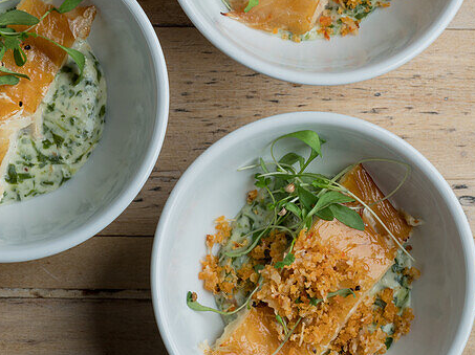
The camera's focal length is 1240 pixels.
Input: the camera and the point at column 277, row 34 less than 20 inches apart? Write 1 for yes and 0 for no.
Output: 0
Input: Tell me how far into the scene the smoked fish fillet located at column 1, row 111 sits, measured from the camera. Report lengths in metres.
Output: The smoked fish fillet located at column 1, row 111 sits about 0.632 metres away.
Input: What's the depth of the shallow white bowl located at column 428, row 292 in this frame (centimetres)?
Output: Approximately 65.4 centimetres.
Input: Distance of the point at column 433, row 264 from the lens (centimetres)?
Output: About 65.2 centimetres from the camera.
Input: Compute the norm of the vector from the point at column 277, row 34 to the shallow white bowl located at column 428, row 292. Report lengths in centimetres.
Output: Looks like 15.8 centimetres.
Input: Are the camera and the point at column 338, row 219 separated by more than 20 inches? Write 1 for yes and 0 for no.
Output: 1
